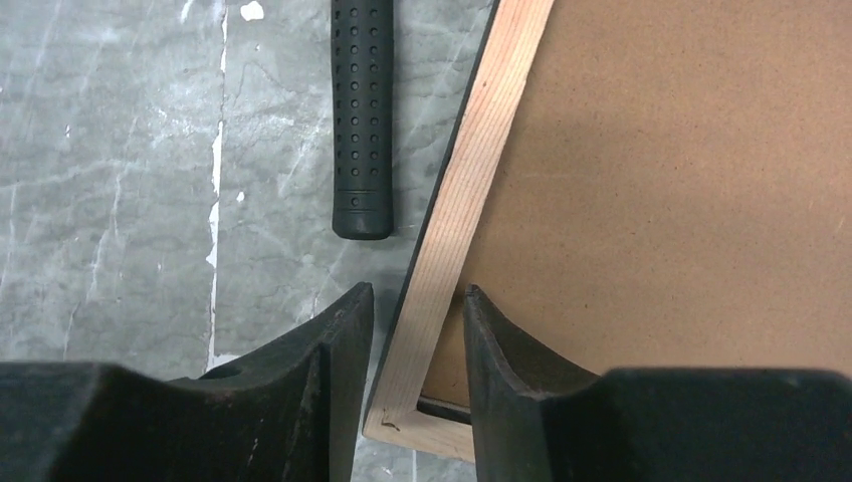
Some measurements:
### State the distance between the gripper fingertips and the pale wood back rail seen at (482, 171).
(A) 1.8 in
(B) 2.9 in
A

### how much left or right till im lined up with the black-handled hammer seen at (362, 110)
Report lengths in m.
0.017 m to the left

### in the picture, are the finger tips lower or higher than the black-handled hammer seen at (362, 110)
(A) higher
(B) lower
B

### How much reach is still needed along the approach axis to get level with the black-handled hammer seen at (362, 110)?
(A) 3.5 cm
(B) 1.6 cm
A

